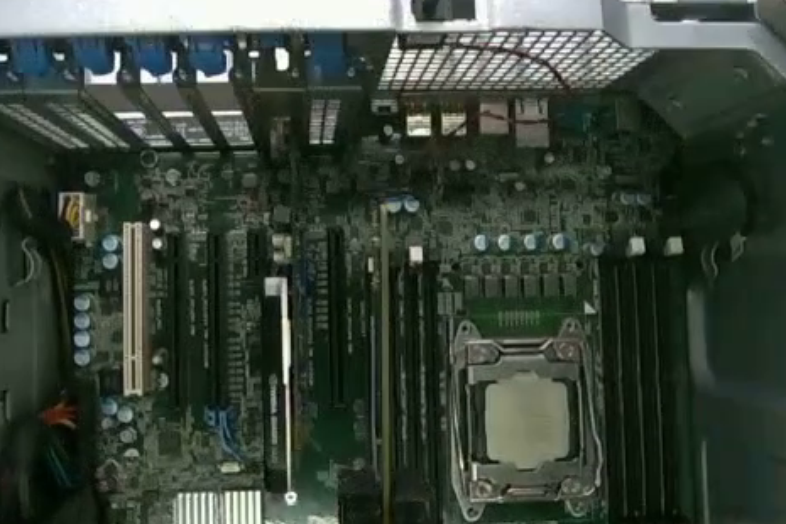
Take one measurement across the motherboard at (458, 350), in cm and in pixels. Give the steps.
Real size ≈ 31.4 cm
Opposite edges: (80, 371), (683, 339)
Size in pixels = √((683 − 80)² + (371 − 339)²) = 604 px
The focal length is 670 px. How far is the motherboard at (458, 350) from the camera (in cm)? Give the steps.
Depth = focal length × real size ÷ size in pixels = 670 × 31.4 ÷ 604 = 34.8 cm
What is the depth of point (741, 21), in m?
0.228
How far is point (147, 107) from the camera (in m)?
0.268
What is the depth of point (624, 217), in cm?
35.9
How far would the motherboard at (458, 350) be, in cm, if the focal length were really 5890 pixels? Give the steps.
Depth = focal length × real size ÷ size in pixels = 5890 × 31.4 ÷ 604 = 306.2 cm
